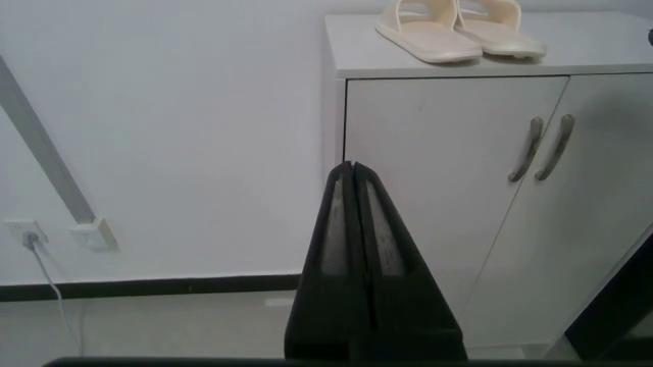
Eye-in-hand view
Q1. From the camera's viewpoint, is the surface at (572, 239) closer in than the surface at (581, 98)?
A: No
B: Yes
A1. A

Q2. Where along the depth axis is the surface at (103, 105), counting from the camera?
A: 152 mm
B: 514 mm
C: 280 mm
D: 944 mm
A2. B

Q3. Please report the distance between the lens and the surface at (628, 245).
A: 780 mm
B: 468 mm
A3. B

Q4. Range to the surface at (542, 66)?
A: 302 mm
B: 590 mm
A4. A

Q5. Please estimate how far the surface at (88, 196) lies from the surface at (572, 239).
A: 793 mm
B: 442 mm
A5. A

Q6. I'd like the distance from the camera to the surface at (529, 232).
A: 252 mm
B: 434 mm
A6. B

